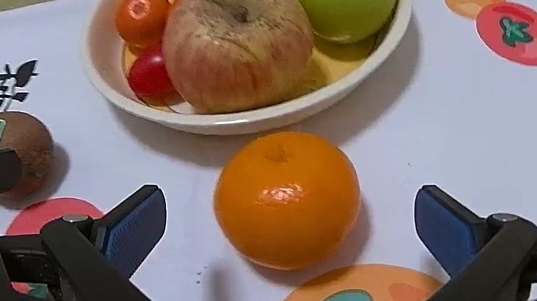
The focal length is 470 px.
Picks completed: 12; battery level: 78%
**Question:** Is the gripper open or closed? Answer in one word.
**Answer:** Open

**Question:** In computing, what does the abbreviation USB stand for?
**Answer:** Universal Serial Bus

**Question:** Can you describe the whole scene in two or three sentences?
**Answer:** An orange citrus fruit sits on a white surface with colorful printed designs, between the two dark jaws of a gripper. Behind it is a pale bowl holding an apple and other fruit. A round brown object is partly visible at the left edge.

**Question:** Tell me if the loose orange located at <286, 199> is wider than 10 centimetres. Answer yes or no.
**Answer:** no

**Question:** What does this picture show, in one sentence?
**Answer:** It shows a gripper's view of an orange citrus fruit on a printed white surface, with a bowl of fruit behind it.

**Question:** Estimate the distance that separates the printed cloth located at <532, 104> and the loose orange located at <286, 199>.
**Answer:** Best guess: 15.7 centimetres.

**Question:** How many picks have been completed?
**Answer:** 12 picks have been completed.

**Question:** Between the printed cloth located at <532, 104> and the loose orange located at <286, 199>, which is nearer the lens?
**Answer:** The loose orange is the nearer one.

